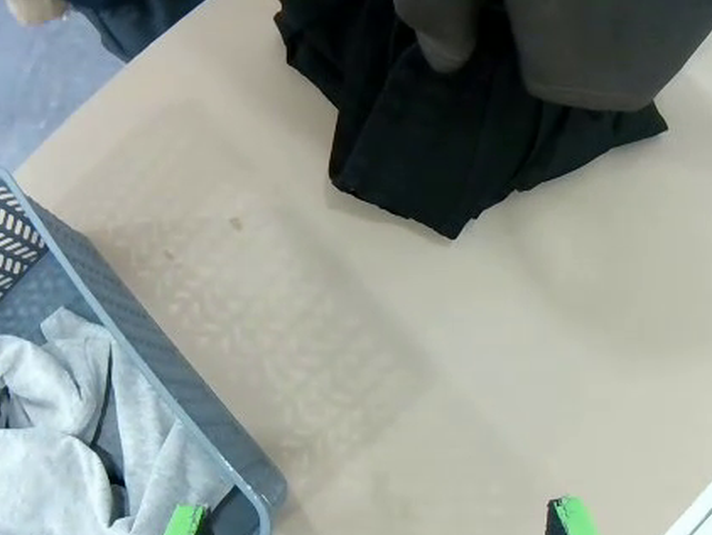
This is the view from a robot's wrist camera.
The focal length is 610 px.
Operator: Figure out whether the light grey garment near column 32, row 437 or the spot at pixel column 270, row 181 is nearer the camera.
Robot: the light grey garment near column 32, row 437
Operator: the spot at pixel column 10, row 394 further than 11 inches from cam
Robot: yep
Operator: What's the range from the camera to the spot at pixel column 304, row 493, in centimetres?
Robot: 42.5 centimetres
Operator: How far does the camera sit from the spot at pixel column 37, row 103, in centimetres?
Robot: 149.9 centimetres
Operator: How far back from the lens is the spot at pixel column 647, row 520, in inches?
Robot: 16.0 inches
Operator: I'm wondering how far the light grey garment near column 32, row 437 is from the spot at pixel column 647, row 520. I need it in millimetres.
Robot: 455 millimetres
